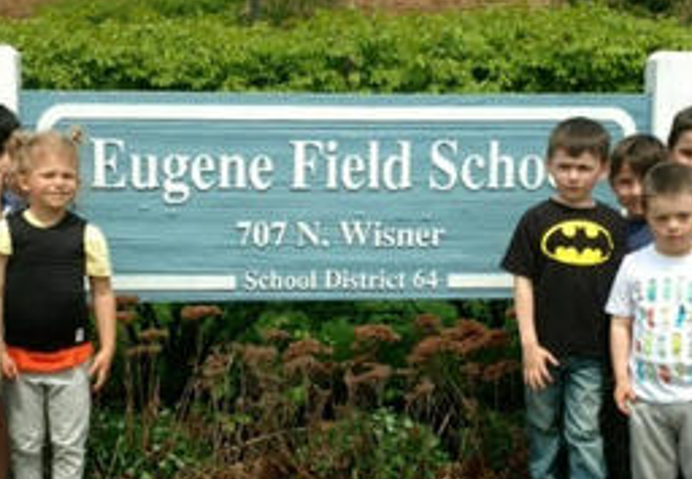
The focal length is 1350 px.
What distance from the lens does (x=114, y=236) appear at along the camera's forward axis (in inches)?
181

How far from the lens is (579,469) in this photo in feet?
13.5

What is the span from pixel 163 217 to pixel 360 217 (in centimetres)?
67

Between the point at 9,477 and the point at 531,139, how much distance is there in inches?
82.1

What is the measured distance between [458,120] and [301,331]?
0.96 meters

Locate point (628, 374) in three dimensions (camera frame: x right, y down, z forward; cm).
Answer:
(84, 40, 396)

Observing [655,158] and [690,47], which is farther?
[690,47]

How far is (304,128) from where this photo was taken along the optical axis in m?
4.61

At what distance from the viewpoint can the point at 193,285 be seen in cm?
464

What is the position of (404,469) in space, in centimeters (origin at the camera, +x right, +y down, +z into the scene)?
(19, 75, 440)

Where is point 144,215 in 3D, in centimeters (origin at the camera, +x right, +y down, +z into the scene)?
(-68, -8, 460)

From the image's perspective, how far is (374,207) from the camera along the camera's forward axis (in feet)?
15.3

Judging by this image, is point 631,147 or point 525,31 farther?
point 525,31

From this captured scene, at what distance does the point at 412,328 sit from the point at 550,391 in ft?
3.62

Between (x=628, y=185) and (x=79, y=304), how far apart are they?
5.80 ft

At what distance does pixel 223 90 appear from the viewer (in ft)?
16.3

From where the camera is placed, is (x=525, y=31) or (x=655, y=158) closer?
(x=655, y=158)

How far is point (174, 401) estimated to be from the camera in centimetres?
516

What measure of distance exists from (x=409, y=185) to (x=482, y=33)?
0.80 metres

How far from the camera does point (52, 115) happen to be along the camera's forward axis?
4544 millimetres

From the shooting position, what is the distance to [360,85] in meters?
5.04
